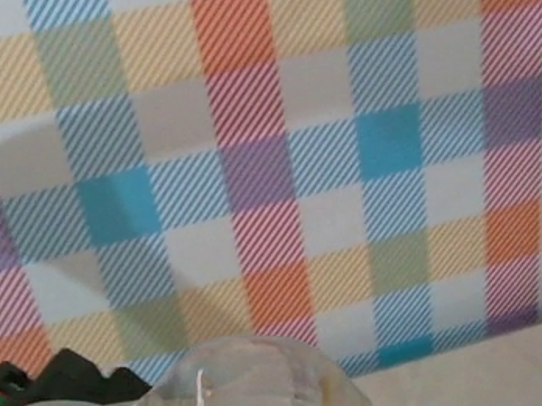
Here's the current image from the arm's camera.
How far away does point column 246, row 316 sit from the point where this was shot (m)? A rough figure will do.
0.82 m.
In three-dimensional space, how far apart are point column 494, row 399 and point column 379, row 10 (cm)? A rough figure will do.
49 cm.
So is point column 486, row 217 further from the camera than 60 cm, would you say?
Yes.
